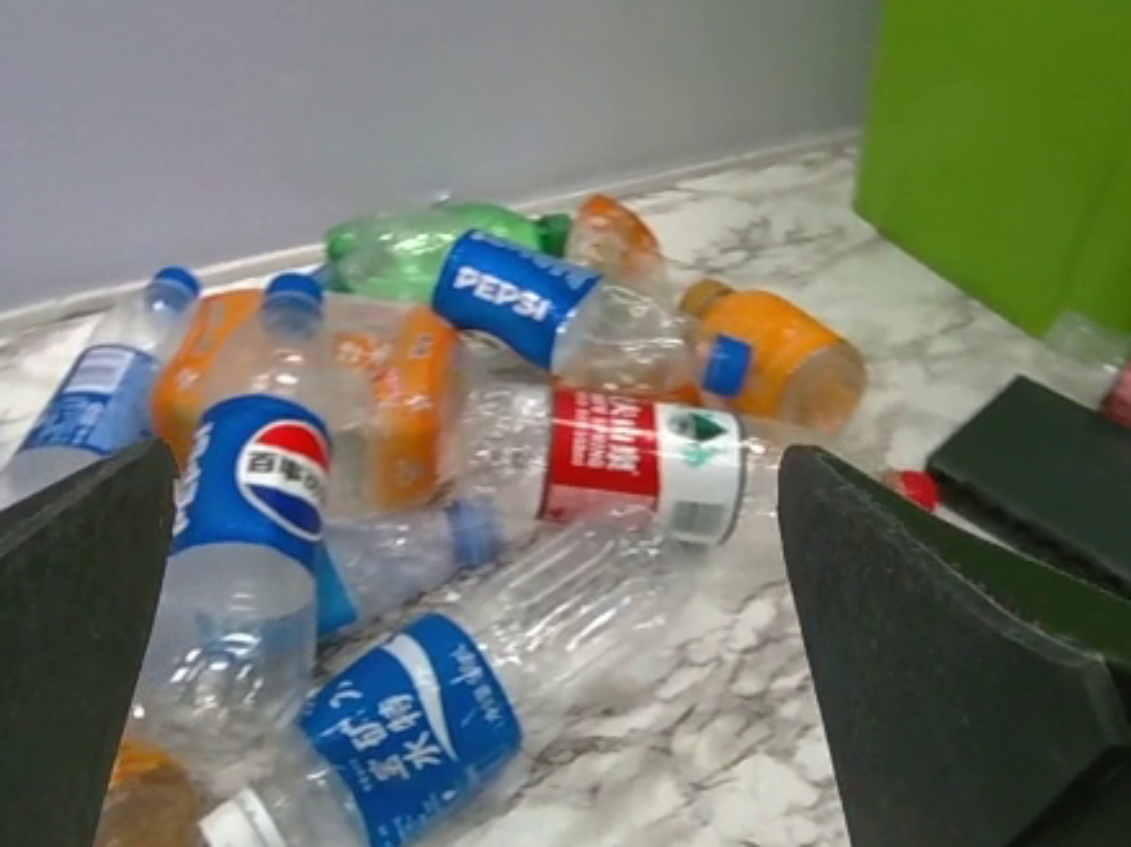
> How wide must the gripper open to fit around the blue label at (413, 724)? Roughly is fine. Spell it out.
six centimetres
